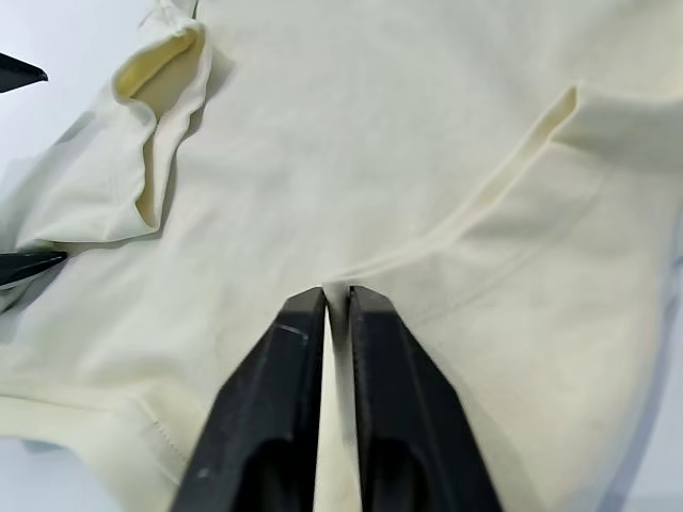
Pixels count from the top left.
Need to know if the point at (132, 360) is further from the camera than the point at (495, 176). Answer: Yes
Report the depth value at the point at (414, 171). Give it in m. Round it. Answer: 0.13 m
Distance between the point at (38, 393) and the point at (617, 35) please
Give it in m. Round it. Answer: 0.28 m
